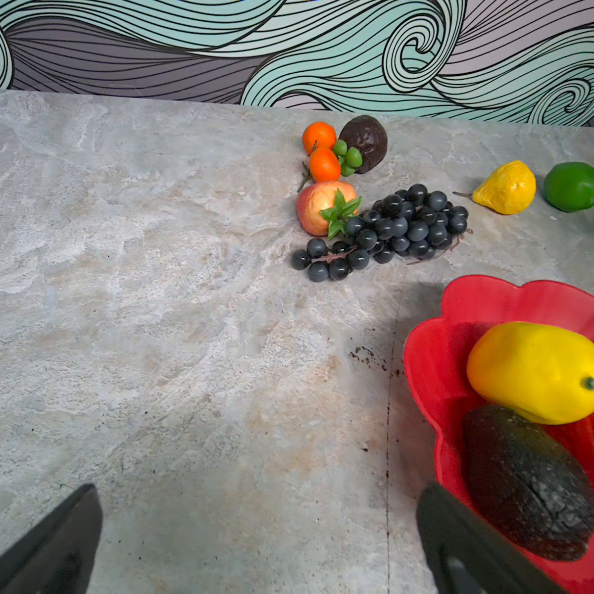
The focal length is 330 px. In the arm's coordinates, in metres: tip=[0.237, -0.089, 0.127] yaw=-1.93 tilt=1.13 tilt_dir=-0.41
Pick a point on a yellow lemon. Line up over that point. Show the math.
Yellow lemon: at (538, 368)
Spot straight below the gripper: (232, 543)
Error right in the image ≈ 0.184 m
Error up in the image ≈ 0.079 m
Image right, in the arm's axes = (cos(yaw), sin(yaw)) = (cos(-1.93), sin(-1.93)) = (-0.352, -0.936)
Image up, in the arm's axes = (-sin(yaw), cos(yaw)) = (0.936, -0.352)
Move = error right × image right + error up × image up = 0.184 × (-0.352, -0.936) + 0.079 × (0.936, -0.352) = (0.009, -0.200) m
Target = tip + move = (0.237, -0.089) + (0.009, -0.200) = (0.246, -0.289) m
Distance to move = √(0.009² + (-0.200)²) = 0.200 m
Lined up before moving (within 0.02 m)? 0.200 ≥ 0.02, so no
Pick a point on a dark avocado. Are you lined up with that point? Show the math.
Dark avocado: at (528, 483)
Spot straight below the gripper: (232, 543)
Error right in the image ≈ 0.158 m
Error up in the image ≈ 0.021 m
Image right, in the arm's axes = (cos(yaw), sin(yaw)) = (cos(-1.93), sin(-1.93)) = (-0.352, -0.936)
Image up, in the arm's axes = (-sin(yaw), cos(yaw)) = (0.936, -0.352)
Move = error right × image right + error up × image up = 0.158 × (-0.352, -0.936) + 0.021 × (0.936, -0.352) = (-0.036, -0.155) m
Target = tip + move = (0.237, -0.089) + (-0.036, -0.155) = (0.201, -0.244) m
Distance to move = √((-0.036)² + (-0.155)²) = 0.159 m
Lined up (within 0.02 m)? 0.159 ≥ 0.02, so no
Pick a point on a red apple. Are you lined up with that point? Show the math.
Red apple: at (317, 199)
Spot straight below the gripper: (232, 543)
Error right in the image ≈ 0.070 m
Error up in the image ≈ 0.255 m
Image right, in the arm's axes = (cos(yaw), sin(yaw)) = (cos(-1.93), sin(-1.93)) = (-0.352, -0.936)
Image up, in the arm's axes = (-sin(yaw), cos(yaw)) = (0.936, -0.352)
Move = error right × image right + error up × image up = 0.070 × (-0.352, -0.936) + 0.255 × (0.936, -0.352) = (0.214, -0.155) m
Target = tip + move = (0.237, -0.089) + (0.214, -0.155) = (0.451, -0.244) m
Distance to move = √(0.214² + (-0.155)²) = 0.264 m
Lined up (within 0.02 m)? 0.264 ≥ 0.02, so no
